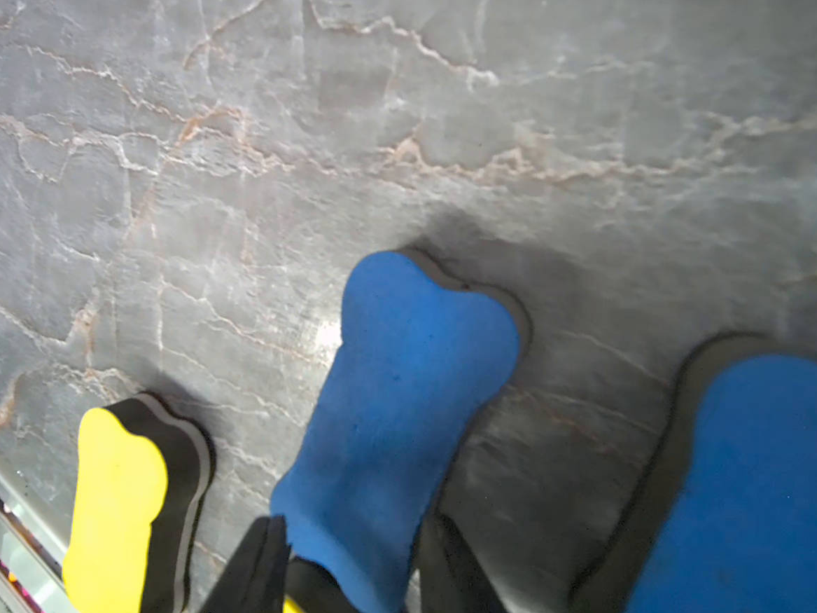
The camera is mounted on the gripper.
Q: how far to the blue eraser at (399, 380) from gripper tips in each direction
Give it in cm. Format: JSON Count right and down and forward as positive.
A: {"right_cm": 0.9, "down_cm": -3.2, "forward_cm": 1.0}
